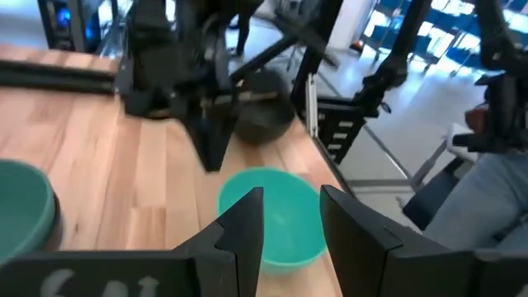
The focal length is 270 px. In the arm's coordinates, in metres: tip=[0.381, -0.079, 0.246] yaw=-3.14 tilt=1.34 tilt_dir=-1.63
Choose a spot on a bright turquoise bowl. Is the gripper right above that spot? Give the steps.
Bright turquoise bowl: at (294, 236)
Going straight down, the gripper lands: below the picture
Error right in the picture ≈ 0.083 m
Error up in the picture ≈ 0.164 m
Picture right, in the arm's axes = (cos(yaw), sin(yaw)) = (cos(-3.14), sin(-3.14)) = (-1.000, -0.002)
Picture up, in the arm's axes = (-sin(yaw), cos(yaw)) = (0.002, -1.000)
Move = error right · picture right + error up · picture up = 0.083 · (-1.000, -0.002) + 0.164 · (0.002, -1.000) = (-0.083, -0.164) m
Goal = tip + move = (0.381, -0.079) + (-0.083, -0.164) = (0.298, -0.243) m
Length of the move = √((-0.083)² + (-0.164)²) = 0.184 m
Lined up (within 0.02 m)? 0.184 ≥ 0.02, so no
